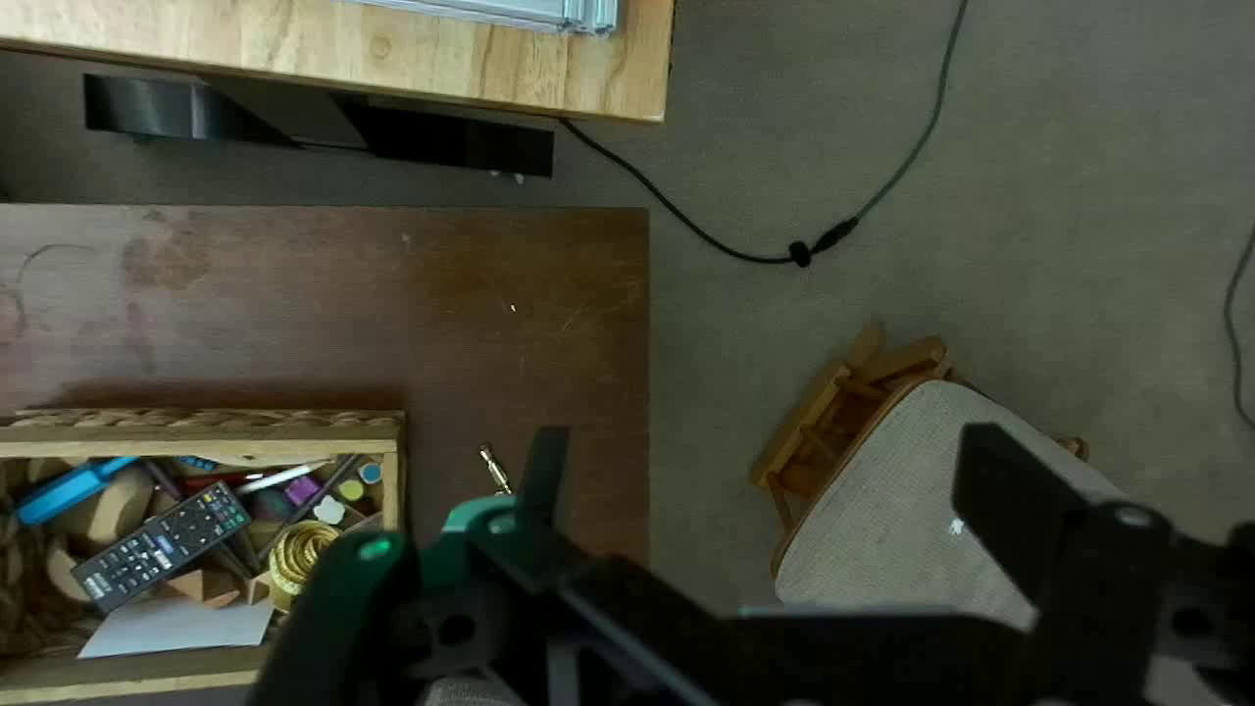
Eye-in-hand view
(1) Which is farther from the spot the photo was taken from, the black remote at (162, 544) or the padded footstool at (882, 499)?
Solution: the padded footstool
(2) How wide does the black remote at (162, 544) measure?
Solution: 5.1 centimeters
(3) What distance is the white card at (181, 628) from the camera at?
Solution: 61.4 centimeters
